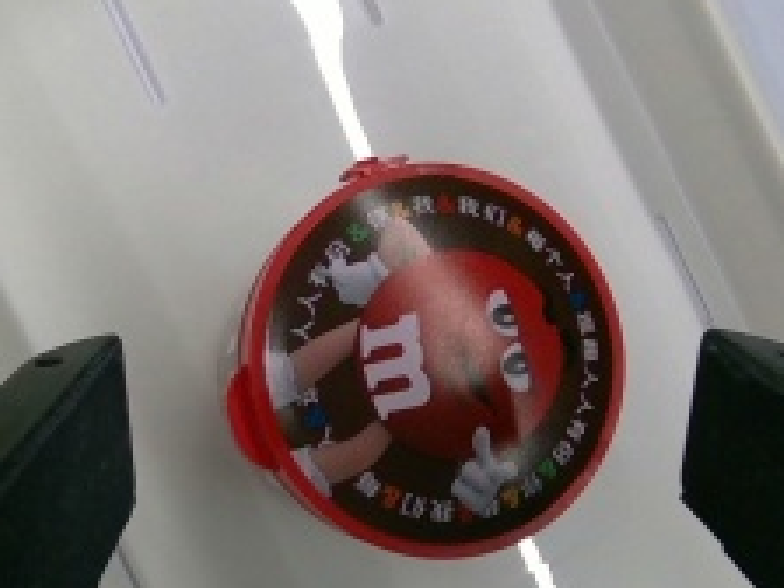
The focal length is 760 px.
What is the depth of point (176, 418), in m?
0.185
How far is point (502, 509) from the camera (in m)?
0.120
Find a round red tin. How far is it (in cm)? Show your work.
Location: (425, 383)
Opposite edges: (261, 273), (608, 447)
Size in pixels = sqrt((608 - 261)**2 + (447 - 273)**2) = 388 px
Actual size ~ 6.4 cm
Depth = focal length * actual size / size in pixels = 760 * 6.4 / 388 = 12.5 cm
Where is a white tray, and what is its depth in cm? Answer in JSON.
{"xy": [71, 110], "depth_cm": 18.7}
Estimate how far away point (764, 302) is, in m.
0.216
